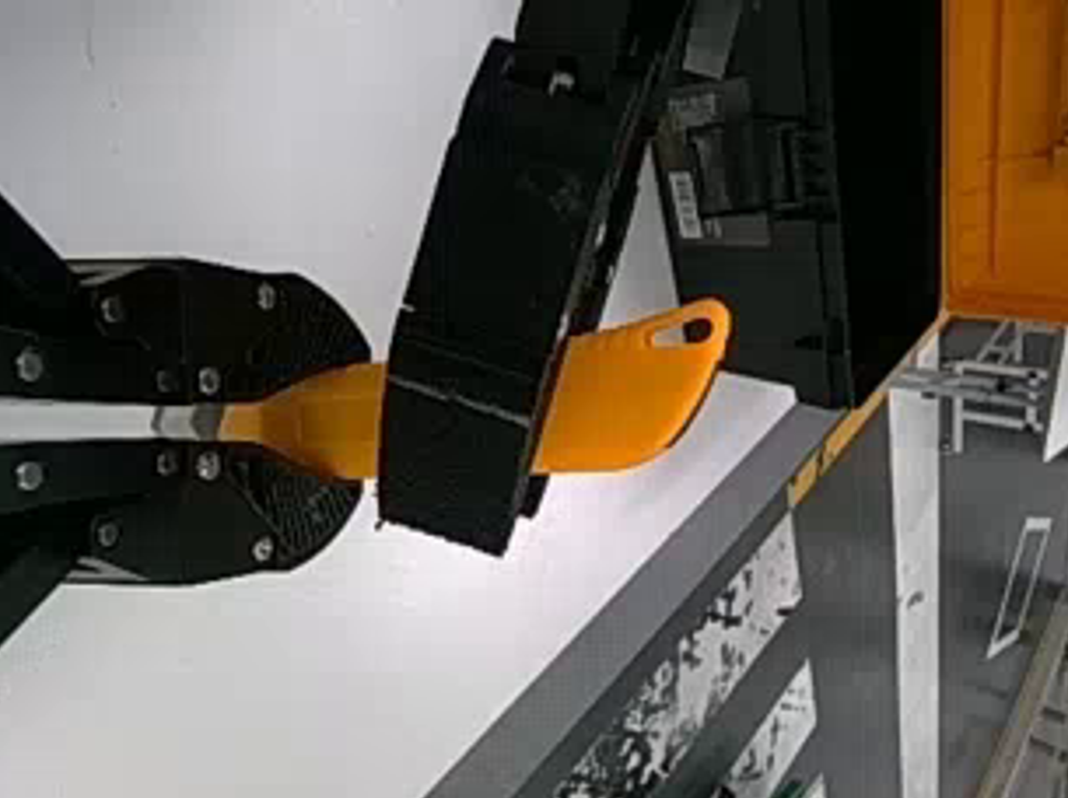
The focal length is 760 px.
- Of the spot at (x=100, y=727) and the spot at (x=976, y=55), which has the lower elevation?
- the spot at (x=100, y=727)
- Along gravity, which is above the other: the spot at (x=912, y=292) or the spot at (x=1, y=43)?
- the spot at (x=912, y=292)
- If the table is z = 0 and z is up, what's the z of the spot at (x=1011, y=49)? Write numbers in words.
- seventeen centimetres
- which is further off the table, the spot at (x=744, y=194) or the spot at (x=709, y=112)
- the spot at (x=744, y=194)
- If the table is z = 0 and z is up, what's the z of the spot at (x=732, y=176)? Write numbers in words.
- seven centimetres
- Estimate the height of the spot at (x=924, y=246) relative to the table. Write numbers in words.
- thirteen centimetres
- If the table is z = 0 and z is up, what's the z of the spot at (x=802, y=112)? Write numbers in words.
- twelve centimetres
